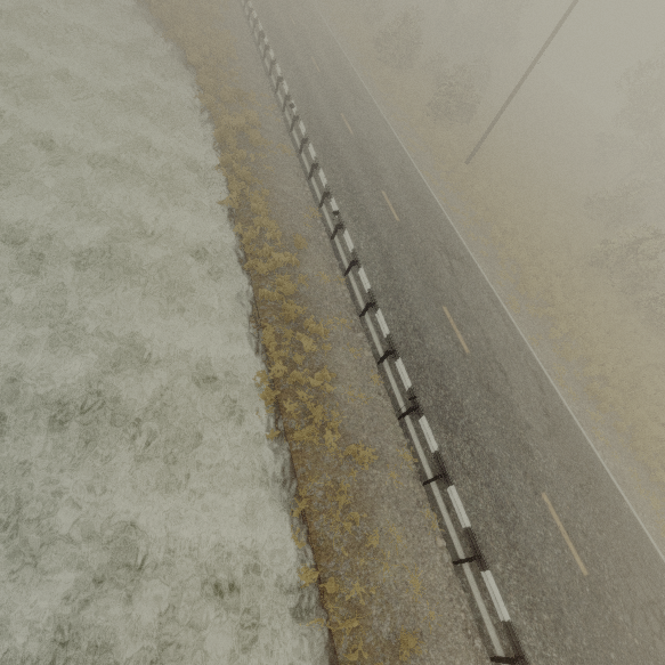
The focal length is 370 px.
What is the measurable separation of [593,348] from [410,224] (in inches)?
406

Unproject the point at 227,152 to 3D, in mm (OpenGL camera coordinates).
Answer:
(-4649, 8025, -16679)

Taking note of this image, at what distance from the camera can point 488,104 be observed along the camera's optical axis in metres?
33.9

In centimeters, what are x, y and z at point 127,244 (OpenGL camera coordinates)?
(-695, 297, -1272)

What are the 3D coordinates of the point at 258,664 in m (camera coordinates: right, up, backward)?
(-1.53, -6.92, -7.47)

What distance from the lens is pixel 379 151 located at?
21.0m

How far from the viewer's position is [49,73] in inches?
664

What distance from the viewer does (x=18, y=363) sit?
31.1ft

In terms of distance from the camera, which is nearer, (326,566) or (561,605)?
(326,566)

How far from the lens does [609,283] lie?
67.9 feet

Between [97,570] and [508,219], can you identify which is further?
[508,219]

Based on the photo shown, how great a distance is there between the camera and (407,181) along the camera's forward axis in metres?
20.1

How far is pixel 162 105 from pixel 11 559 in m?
18.8

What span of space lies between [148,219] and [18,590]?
442 inches

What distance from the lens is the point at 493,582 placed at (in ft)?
27.6

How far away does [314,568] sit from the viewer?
27.1ft

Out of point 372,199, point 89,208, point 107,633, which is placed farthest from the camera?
point 372,199

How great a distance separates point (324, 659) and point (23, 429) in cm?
853

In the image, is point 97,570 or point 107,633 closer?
point 107,633

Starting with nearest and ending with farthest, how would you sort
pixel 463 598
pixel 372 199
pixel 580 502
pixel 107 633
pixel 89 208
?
pixel 107 633
pixel 463 598
pixel 580 502
pixel 89 208
pixel 372 199

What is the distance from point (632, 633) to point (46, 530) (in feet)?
48.0

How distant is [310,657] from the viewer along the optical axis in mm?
7653
